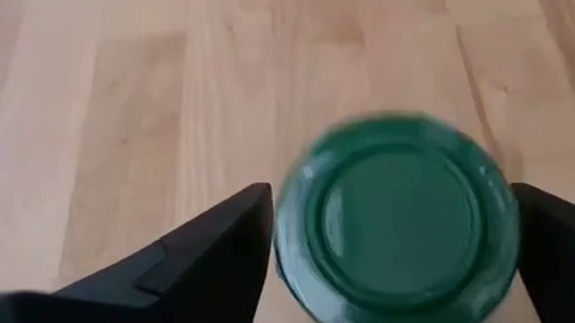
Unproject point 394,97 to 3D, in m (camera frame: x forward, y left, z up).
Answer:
(0.209, -0.051, 0.030)

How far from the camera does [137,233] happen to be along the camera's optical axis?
0.667 feet

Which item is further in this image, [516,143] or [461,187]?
[516,143]

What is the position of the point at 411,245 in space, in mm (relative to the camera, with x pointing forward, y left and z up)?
(80, -22, -15)

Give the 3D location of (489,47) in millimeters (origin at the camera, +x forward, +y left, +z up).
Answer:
(212, -100, 57)

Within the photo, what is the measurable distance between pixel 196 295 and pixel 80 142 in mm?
182

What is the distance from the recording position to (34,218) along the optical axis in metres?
0.215

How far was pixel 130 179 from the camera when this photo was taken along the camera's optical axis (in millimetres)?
215

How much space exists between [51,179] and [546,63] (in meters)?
0.238

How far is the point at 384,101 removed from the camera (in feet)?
0.686

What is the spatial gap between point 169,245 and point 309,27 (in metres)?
0.181

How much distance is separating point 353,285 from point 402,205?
0.017 m

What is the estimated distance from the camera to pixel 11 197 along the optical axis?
0.222 metres

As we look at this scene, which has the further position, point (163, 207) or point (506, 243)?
point (163, 207)

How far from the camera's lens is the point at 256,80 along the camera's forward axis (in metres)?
0.226

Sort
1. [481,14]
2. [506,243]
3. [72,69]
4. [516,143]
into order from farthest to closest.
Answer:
[72,69]
[481,14]
[516,143]
[506,243]

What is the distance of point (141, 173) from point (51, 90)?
74 millimetres

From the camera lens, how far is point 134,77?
9.42 inches

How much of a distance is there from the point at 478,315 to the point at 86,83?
22.4cm

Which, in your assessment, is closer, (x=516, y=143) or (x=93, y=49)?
(x=516, y=143)

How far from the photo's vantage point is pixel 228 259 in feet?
0.263

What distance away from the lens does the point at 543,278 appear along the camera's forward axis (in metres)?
0.086

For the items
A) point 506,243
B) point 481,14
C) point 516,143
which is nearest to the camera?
point 506,243
